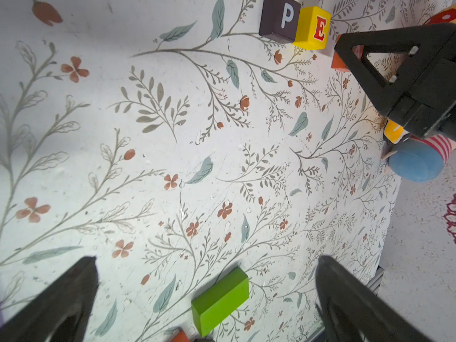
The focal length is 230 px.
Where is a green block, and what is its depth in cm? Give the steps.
Position in the image: (213, 306)
Edges: (209, 288), (231, 313)
Apparent size = √((231 − 209)² + (313 − 288)²) = 33 px
Real size ≈ 3.3 cm
Distance from the camera = focal length × real size ÷ apparent size = 230 × 3.3 ÷ 33 = 23.0 cm
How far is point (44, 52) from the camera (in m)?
0.12
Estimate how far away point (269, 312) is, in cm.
30.2
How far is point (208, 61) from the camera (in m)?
0.17
